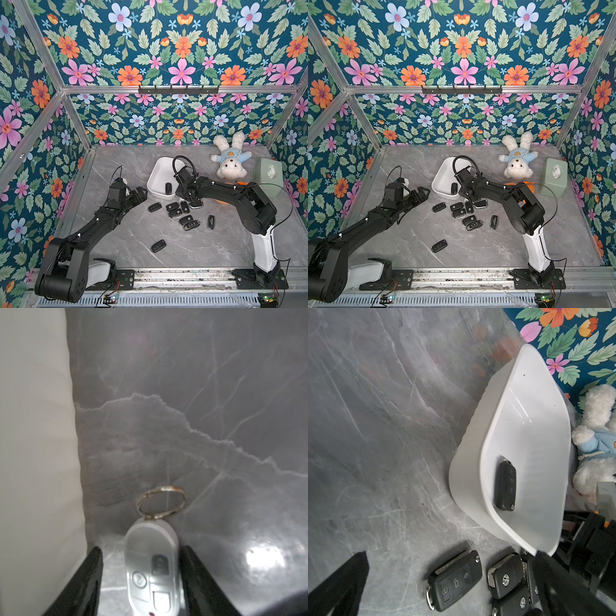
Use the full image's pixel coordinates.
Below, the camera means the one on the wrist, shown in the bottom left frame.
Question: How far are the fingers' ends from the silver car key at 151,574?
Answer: 12 mm.

